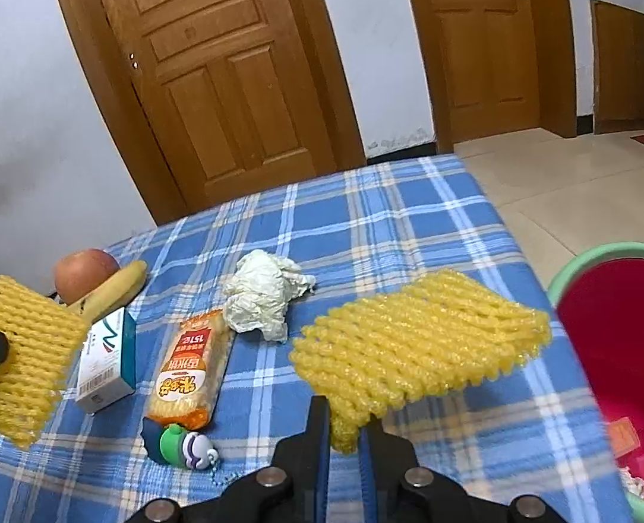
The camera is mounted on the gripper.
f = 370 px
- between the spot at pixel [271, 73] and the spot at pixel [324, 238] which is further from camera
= spot at pixel [271, 73]
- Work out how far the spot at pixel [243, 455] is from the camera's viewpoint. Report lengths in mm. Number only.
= 172
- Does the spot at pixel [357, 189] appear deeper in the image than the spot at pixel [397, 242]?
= Yes.
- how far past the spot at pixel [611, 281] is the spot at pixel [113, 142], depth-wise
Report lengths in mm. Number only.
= 1065
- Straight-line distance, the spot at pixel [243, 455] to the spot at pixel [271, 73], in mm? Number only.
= 1688
